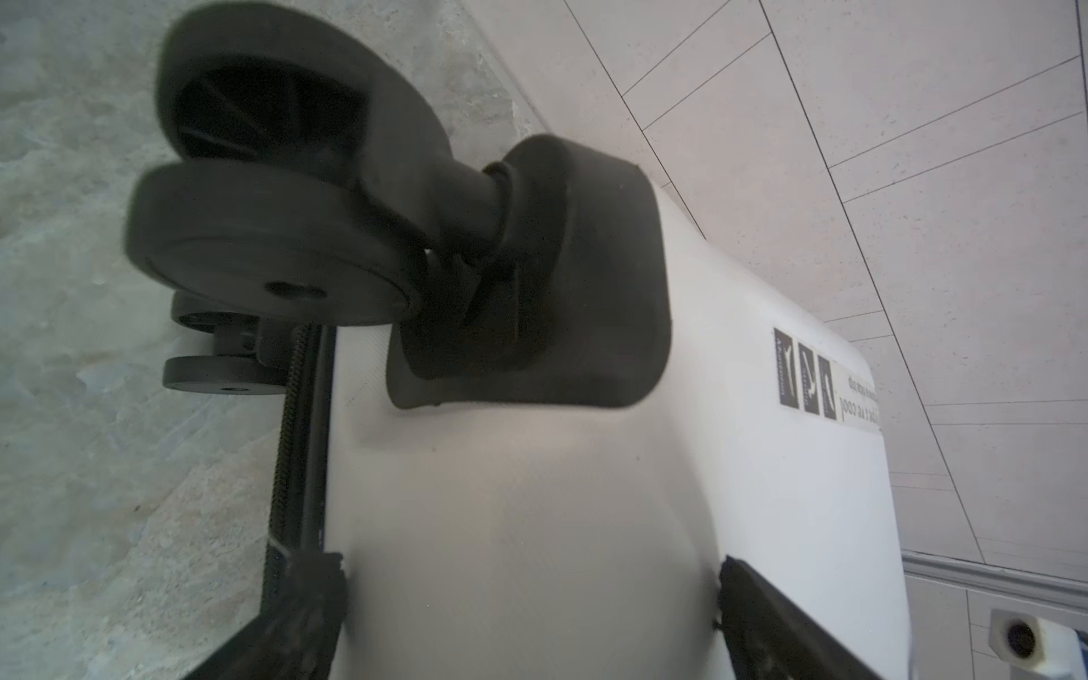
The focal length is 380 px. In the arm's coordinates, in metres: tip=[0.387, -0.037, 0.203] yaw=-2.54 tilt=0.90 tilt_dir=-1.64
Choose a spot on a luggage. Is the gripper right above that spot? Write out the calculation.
Luggage: pixel (530, 500)
Spot straight below the gripper: (524, 579)
Offset right in the picture ≈ -0.011 m
Offset up in the picture ≈ 0.020 m
Picture right, in the arm's axes = (cos(yaw), sin(yaw)) = (cos(-2.54), sin(-2.54)) = (-0.824, -0.566)
Picture up, in the arm's axes = (-sin(yaw), cos(yaw)) = (0.566, -0.824)
Move = offset right * picture right + offset up * picture up = -0.011 * (-0.824, -0.566) + 0.020 * (0.566, -0.824) = (0.020, -0.010) m
Target = tip + move = (0.387, -0.037) + (0.020, -0.010) = (0.407, -0.047) m
Distance to move = sqrt(0.020^2 + (-0.010)^2) = 0.022 m
Lined up (within 0.02 m)? 0.022 >= 0.02, so no
